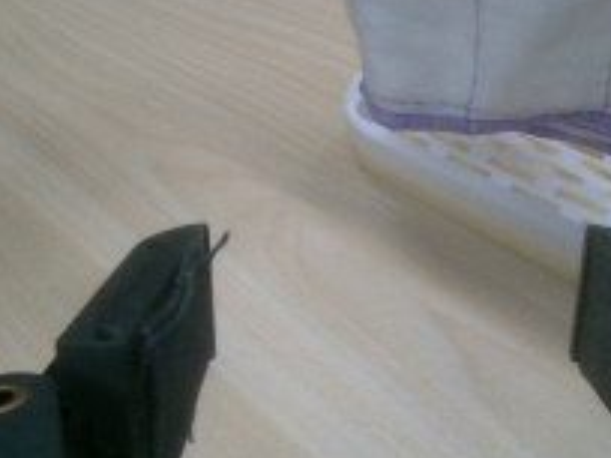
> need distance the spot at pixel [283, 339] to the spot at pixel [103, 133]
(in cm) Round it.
17 centimeters
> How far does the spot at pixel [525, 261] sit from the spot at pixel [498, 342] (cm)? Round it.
4 centimeters
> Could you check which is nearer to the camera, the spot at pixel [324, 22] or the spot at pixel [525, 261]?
the spot at pixel [525, 261]
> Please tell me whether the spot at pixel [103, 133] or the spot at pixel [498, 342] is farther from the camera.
the spot at pixel [103, 133]
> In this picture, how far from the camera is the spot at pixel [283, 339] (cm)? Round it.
25 centimeters
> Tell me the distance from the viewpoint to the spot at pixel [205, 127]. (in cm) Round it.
34 centimeters
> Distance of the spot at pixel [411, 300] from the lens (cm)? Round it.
25 centimeters
